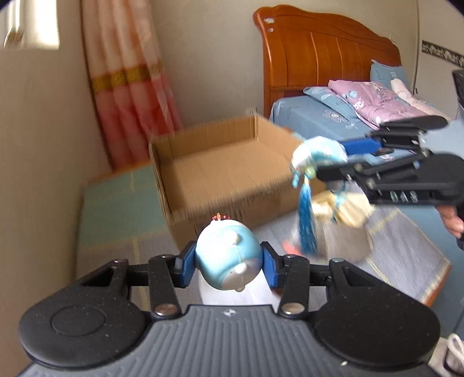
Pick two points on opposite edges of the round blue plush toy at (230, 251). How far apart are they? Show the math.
Actual span ≈ 4.1 cm
Edges: (205, 281), (250, 229)
Span in pixels = sqrt((250 - 205)^2 + (281 - 229)^2) = 69 px
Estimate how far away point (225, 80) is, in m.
1.204
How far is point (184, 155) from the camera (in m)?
0.470
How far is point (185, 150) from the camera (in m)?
0.464
